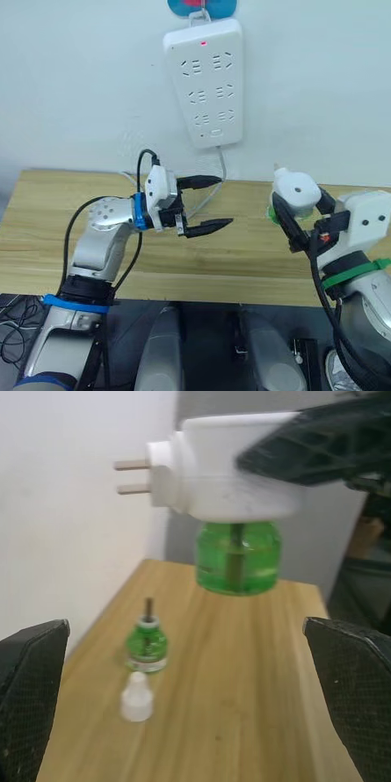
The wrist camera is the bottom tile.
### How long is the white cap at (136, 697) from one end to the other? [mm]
approximately 43 mm

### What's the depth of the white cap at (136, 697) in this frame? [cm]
approximately 29.3 cm

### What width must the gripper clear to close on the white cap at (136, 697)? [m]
approximately 0.028 m

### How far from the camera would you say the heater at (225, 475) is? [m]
approximately 0.131 m

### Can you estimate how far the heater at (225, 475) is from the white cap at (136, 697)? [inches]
approximately 8.3 in

